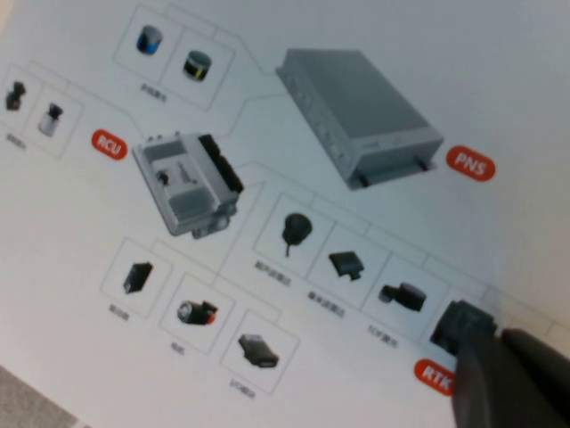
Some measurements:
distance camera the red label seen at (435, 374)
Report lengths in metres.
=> 0.13 m.
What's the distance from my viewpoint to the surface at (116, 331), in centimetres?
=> 15 cm.
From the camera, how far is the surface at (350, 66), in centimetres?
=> 13 cm.
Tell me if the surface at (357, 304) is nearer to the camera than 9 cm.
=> No.
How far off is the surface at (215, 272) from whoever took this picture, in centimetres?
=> 14 cm.
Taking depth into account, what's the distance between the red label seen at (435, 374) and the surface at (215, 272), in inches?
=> 2 in.
